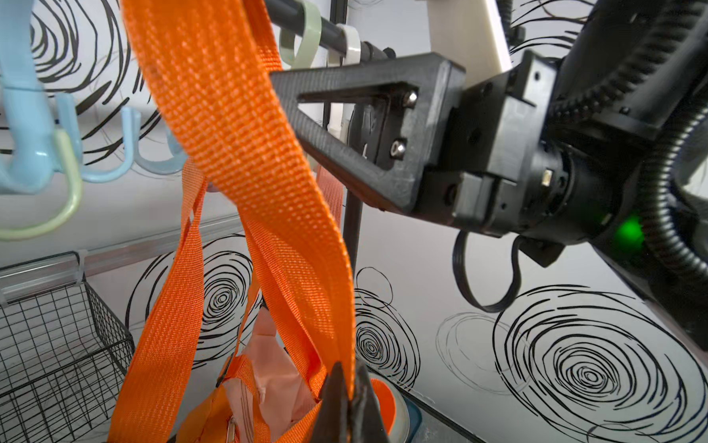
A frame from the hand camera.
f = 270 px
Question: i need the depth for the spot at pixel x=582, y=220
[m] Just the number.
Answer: 0.150

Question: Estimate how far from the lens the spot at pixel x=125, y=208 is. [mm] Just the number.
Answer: 402

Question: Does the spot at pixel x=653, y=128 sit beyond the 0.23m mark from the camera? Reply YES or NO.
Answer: NO

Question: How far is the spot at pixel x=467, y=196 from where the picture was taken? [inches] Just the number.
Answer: 3.9

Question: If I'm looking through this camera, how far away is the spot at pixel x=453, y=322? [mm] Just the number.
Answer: 650

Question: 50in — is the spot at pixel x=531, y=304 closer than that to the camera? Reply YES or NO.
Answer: YES

